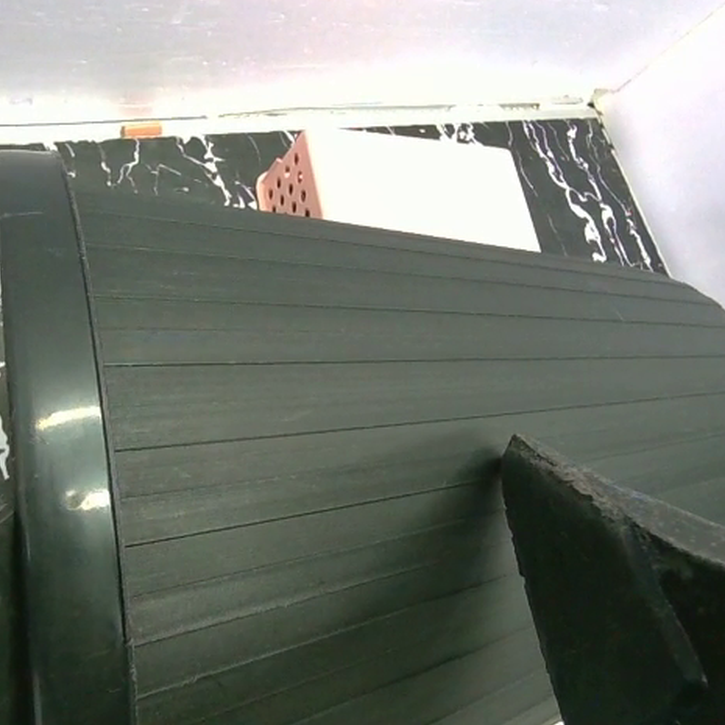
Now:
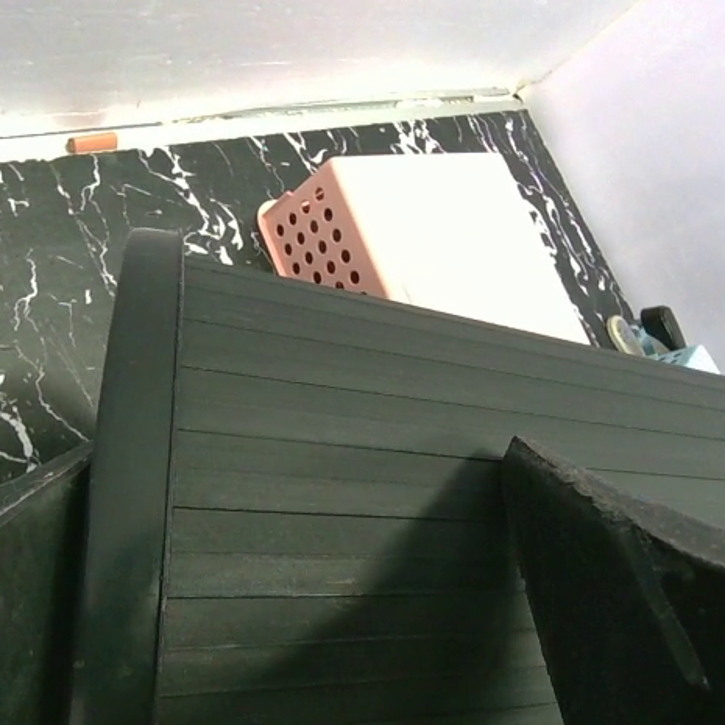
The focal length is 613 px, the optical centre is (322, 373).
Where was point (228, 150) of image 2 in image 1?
[260, 141]
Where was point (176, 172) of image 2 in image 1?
[208, 157]
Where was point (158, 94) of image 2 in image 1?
[199, 91]
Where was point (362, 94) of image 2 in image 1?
[408, 97]
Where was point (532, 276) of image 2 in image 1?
hidden
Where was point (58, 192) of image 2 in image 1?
[101, 167]
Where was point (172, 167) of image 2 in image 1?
[205, 153]
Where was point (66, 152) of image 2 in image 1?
[116, 136]
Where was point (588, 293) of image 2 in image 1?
hidden
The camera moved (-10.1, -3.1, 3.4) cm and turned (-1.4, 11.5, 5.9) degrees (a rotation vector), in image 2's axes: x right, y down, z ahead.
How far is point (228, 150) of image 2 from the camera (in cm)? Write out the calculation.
In image 1: (260, 141)
Lens distortion: small
Without the rotation = (260, 141) rotated by (1.4, -11.5, -5.9) degrees = (104, 127)
Disparity in x = 104 - 228 = -124 px
Pixels from centre = 104 - 322 = -218 px
Depth = (focal length * move right - pixels from centre * move ahead) / disparity = (613 * (-10.1) - (-218) * 3.4) / (-124) = (-6191.3 - (-741.2)) / (-124) = -5450.1 / (-124) = 44.0 cm
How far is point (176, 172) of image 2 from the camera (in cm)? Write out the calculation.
In image 1: (208, 157)
Lens distortion: small
Without the rotation = (208, 157) rotated by (1.4, -11.5, -5.9) degrees = (48, 146)
Disparity in x = 48 - 176 = -128 px
Pixels from centre = 48 - 322 = -274 px
Depth = (focal length * move right - pixels from centre * move ahead) / disparity = (613 * (-10.1) - (-274) * 3.4) / (-128) = (-6191.3 - (-931.6)) / (-128) = -5259.7 / (-128) = 41.1 cm
